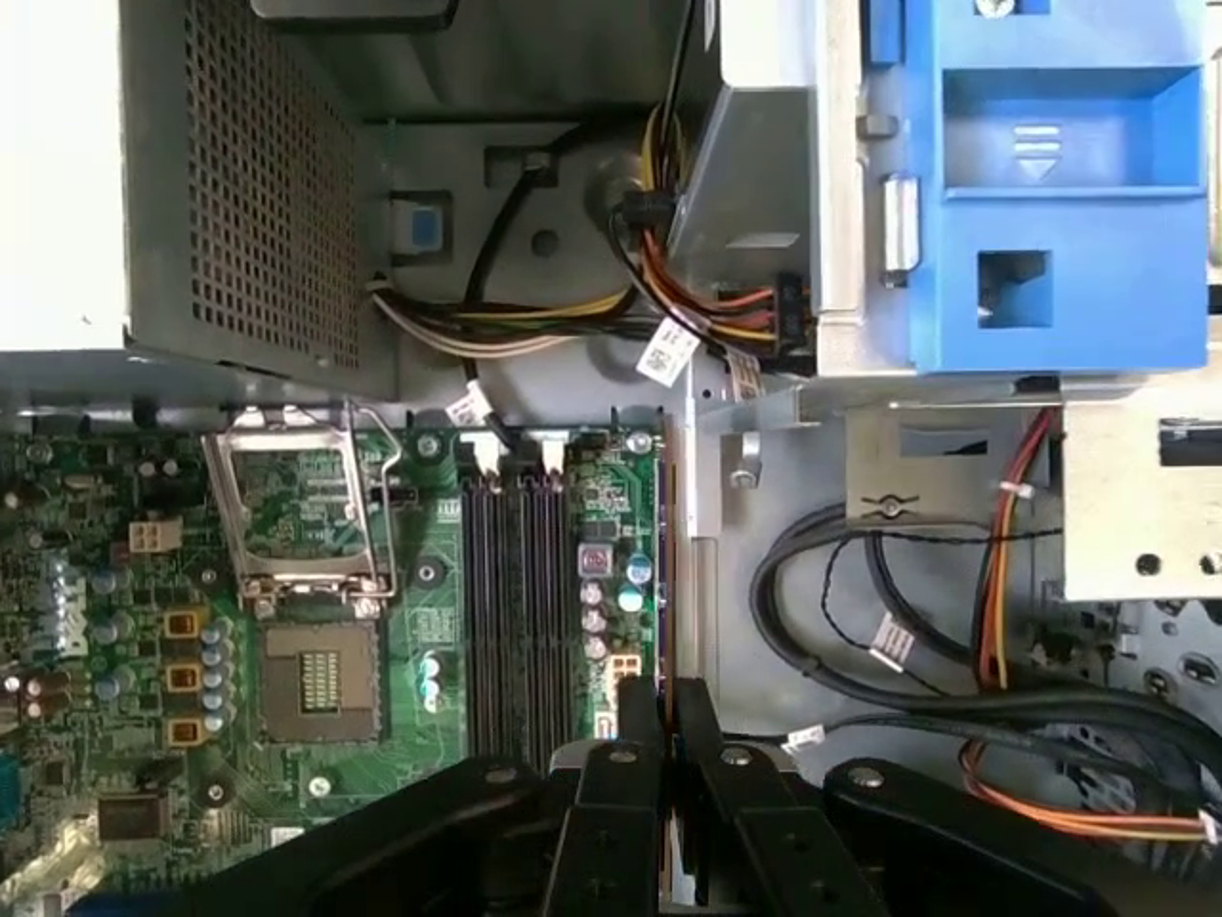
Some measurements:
breadth of the open processor socket located at 306,671	40 millimeters.
the open processor socket located at 306,671 observed depth	257 millimeters.
